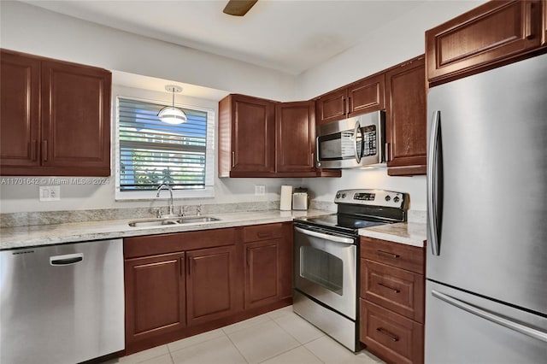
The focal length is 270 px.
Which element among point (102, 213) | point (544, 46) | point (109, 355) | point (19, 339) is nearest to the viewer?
point (544, 46)

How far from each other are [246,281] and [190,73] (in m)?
2.08

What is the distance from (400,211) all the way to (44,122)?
9.38 ft

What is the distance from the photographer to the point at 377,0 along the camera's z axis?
2.05 metres

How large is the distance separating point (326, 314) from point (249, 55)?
2.67 meters

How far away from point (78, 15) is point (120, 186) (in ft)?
4.73

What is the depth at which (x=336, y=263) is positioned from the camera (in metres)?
2.19

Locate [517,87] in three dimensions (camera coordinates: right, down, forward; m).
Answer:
(1.09, -0.42, 1.20)

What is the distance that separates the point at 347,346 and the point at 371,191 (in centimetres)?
137

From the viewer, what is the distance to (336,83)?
295cm

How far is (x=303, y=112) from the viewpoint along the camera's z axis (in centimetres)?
301

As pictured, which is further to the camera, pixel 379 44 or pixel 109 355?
pixel 379 44

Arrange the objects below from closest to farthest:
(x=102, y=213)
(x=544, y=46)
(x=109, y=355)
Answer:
(x=544, y=46) < (x=109, y=355) < (x=102, y=213)

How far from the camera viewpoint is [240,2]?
1833 mm

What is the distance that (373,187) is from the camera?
8.79ft

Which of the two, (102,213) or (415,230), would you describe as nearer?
(415,230)

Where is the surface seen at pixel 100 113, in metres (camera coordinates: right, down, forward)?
(-1.34, -0.53, 2.09)

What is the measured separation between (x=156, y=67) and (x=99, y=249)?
166cm

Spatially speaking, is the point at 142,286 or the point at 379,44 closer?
the point at 142,286

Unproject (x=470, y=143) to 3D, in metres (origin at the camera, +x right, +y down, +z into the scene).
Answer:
(0.99, -0.19, 1.35)

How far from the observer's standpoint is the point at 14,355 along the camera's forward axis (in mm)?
1629

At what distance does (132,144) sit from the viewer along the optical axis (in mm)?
2619

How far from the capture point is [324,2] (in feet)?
6.81
